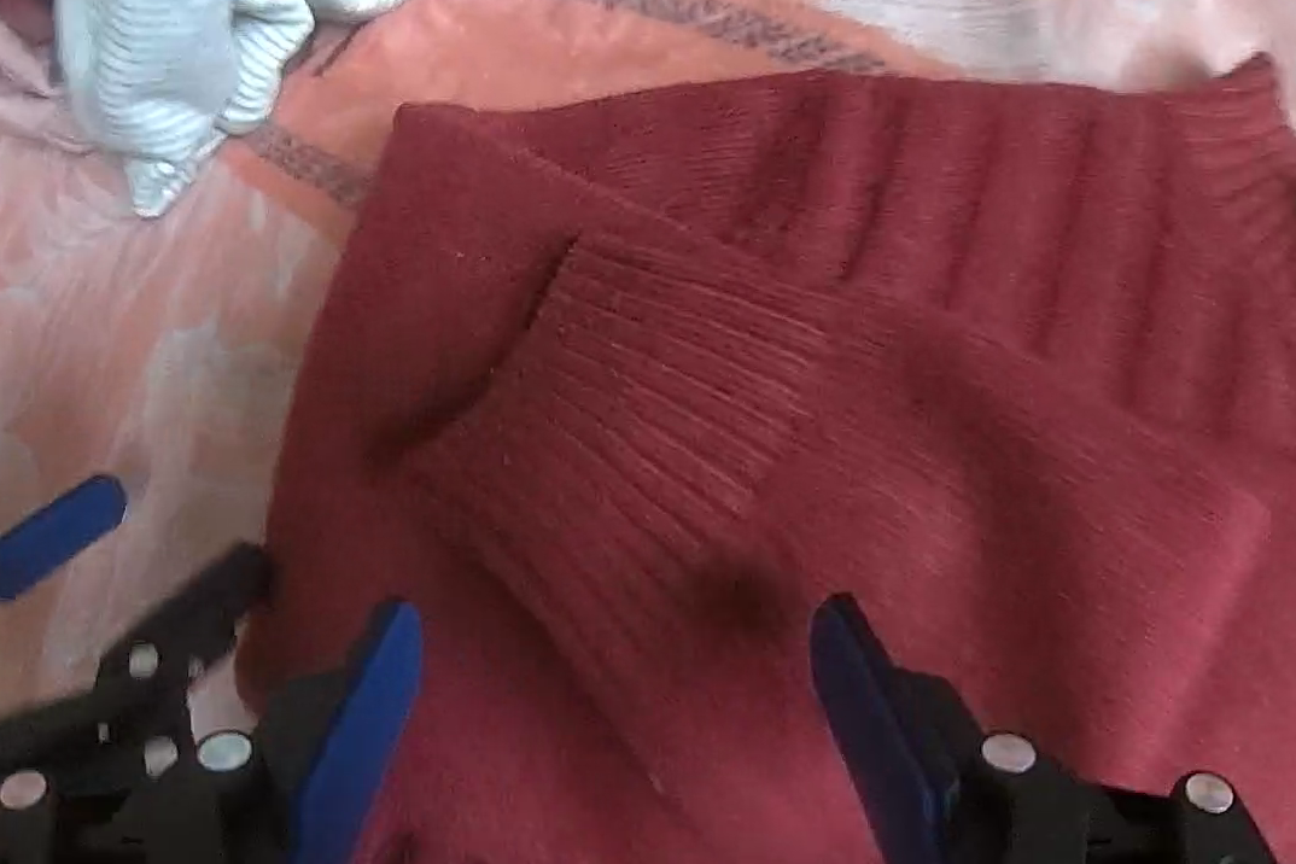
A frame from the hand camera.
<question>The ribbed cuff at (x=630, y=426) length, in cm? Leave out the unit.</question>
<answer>8.6</answer>
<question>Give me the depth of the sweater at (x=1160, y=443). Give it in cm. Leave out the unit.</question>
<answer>12.1</answer>
